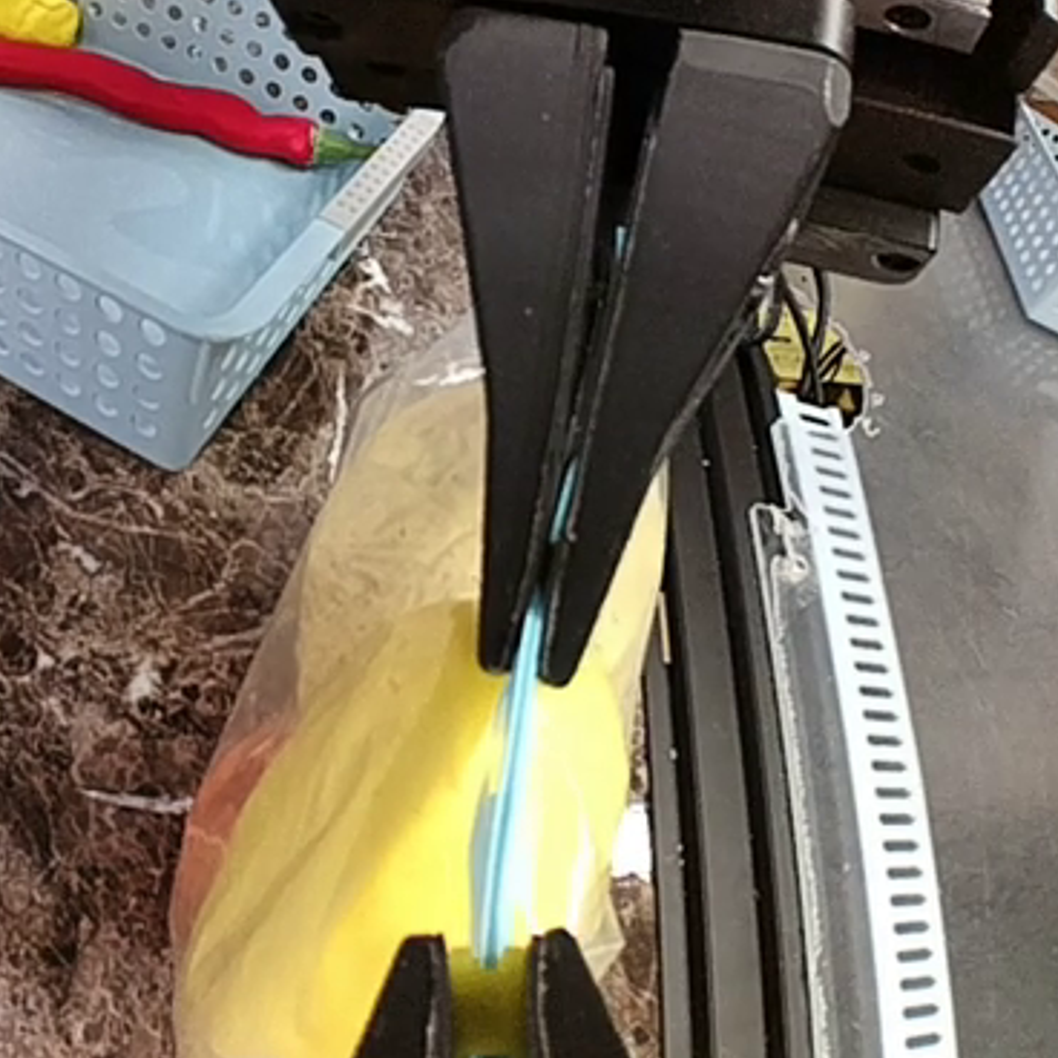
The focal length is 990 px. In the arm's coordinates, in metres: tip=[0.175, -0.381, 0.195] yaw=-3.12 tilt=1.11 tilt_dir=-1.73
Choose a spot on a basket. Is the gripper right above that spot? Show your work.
Basket: at (130, 343)
Going straight down, the gripper lands at: (490, 972)
Gap right in the picture: about -0.064 m
Gap up in the picture: about 0.177 m
Picture right, in the arm's axes = (cos(yaw), sin(yaw)) = (cos(-3.12), sin(-3.12)) = (-1.000, -0.022)
Picture up, in the arm's axes = (-sin(yaw), cos(yaw)) = (0.022, -1.000)
Move = gap right * picture right + gap up * picture up = -0.064 * (-1.000, -0.022) + 0.177 * (0.022, -1.000) = (0.068, -0.176) m
Target = tip + move = (0.175, -0.381) + (0.068, -0.176) = (0.243, -0.557) m
Length of the move = sqrt(0.068^2 + (-0.176)^2) = 0.189 m
Lined up (within 0.02 m)? 0.189 >= 0.02, so no
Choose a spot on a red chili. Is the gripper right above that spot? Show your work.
Red chili: at (219, 116)
Going straight down, the gripper lands at: (490, 972)
Gap right in the picture: about -0.062 m
Gap up in the picture: about 0.353 m
Picture right, in the arm's axes = (cos(yaw), sin(yaw)) = (cos(-3.12), sin(-3.12)) = (-1.000, -0.022)
Picture up, in the arm's axes = (-sin(yaw), cos(yaw)) = (0.022, -1.000)
Move = gap right * picture right + gap up * picture up = -0.062 * (-1.000, -0.022) + 0.353 * (0.022, -1.000) = (0.070, -0.352) m
Target = tip + move = (0.175, -0.381) + (0.070, -0.352) = (0.245, -0.733) m
Length of the move = sqrt(0.070^2 + (-0.352)^2) = 0.359 m
Lined up (within 0.02 m)? 0.359 >= 0.02, so no
